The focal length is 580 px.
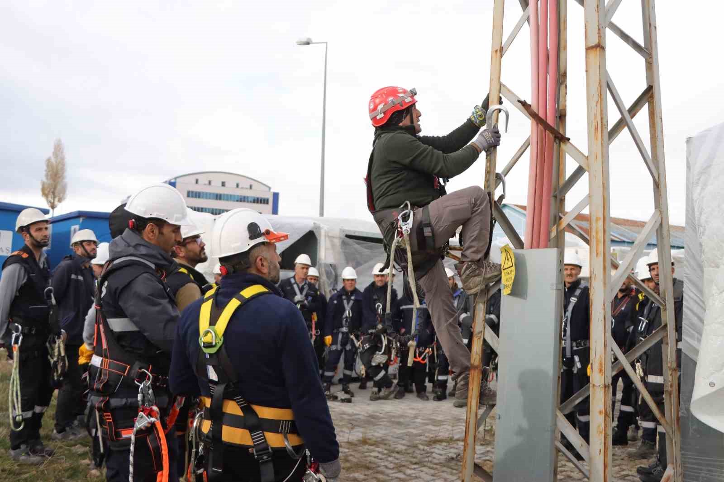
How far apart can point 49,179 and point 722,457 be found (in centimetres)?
5333

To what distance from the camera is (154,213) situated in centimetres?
406

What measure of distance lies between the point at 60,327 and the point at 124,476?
3.81 meters

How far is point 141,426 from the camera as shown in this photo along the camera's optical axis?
3586 mm

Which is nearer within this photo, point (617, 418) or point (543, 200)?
point (543, 200)

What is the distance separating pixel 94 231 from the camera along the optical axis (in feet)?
46.7

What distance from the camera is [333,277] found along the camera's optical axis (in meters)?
13.3

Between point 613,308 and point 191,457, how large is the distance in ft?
21.9

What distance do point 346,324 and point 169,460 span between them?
27.2 ft

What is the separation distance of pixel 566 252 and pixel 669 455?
4.93 m

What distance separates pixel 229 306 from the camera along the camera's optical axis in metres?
2.95

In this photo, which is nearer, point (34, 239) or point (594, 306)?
point (594, 306)

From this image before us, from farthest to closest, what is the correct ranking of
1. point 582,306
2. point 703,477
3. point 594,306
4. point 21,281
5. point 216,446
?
point 582,306 > point 21,281 > point 703,477 > point 594,306 > point 216,446

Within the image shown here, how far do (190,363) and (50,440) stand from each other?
5388 mm

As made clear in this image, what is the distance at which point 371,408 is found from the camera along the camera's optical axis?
10.6m

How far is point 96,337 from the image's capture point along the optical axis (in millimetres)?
3959

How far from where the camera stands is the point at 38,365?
6617mm

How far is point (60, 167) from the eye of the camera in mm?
49531

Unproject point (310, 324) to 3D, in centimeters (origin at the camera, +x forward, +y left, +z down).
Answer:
(1184, 105, 169)

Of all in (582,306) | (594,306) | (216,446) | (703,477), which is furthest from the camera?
(582,306)

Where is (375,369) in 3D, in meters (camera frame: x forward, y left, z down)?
(11.91, -0.27, 2.61)

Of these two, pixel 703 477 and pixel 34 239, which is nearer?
pixel 703 477

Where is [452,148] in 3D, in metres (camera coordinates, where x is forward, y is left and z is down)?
(4.44, -0.68, -0.70)
